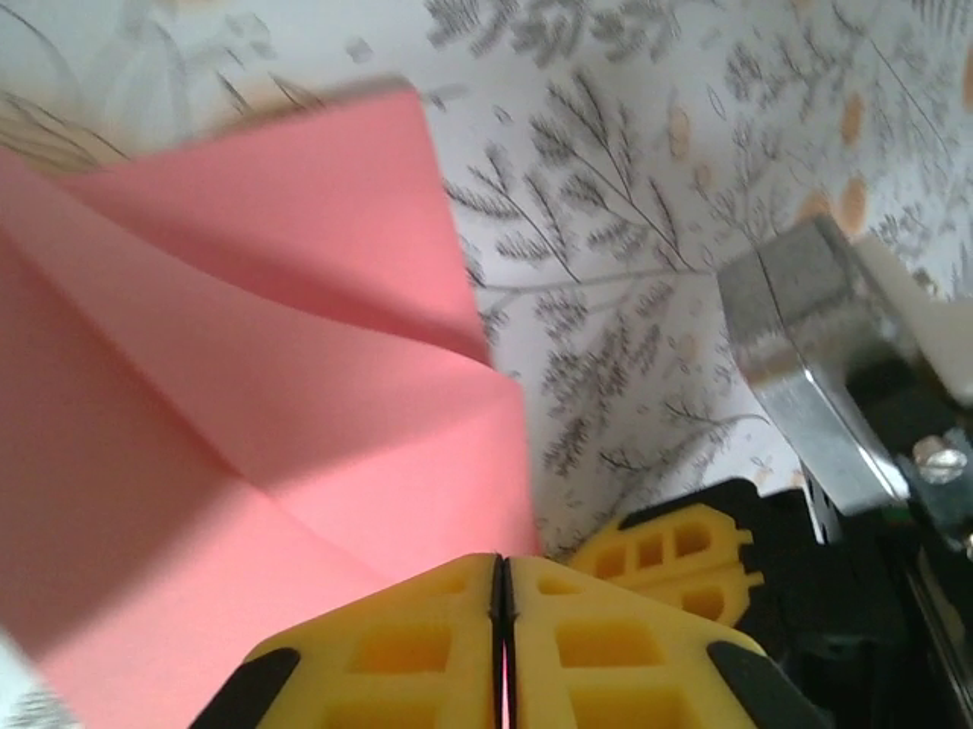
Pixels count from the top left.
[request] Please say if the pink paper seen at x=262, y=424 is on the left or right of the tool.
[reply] Left
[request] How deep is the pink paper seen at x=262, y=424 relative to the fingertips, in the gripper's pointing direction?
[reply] 2.3cm
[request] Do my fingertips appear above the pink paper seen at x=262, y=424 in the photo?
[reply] No
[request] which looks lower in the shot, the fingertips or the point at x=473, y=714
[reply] The point at x=473, y=714
